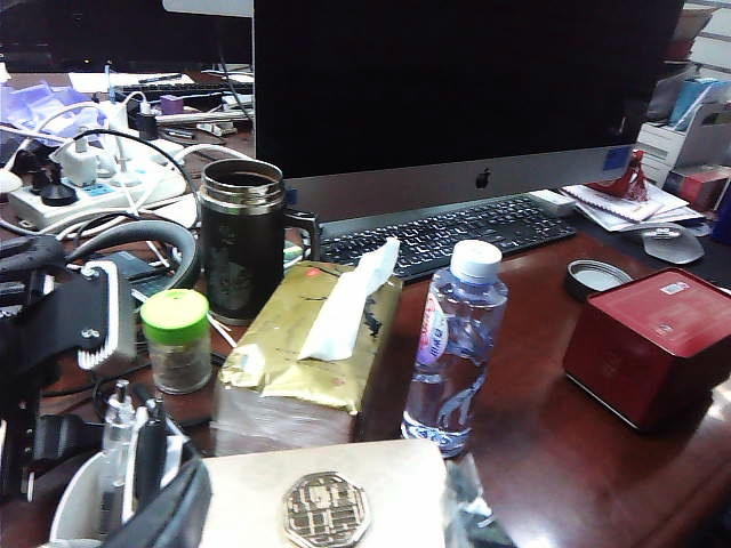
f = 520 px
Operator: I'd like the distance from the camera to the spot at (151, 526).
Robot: 7.9 centimeters
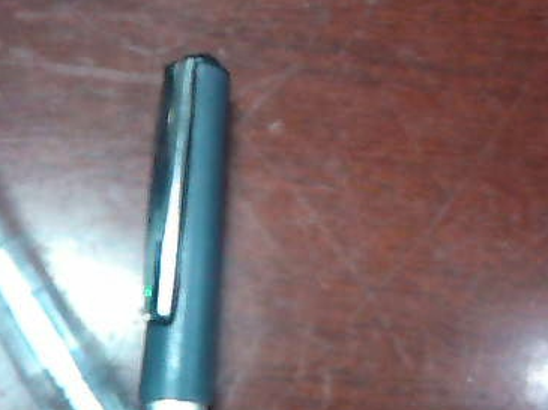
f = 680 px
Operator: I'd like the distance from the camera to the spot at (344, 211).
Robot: 12.5 centimeters
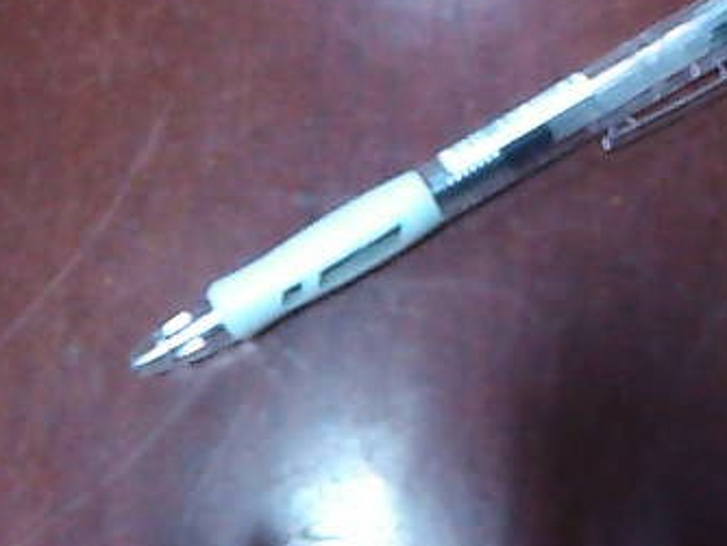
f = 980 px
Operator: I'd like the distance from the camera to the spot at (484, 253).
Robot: 17.0 centimeters
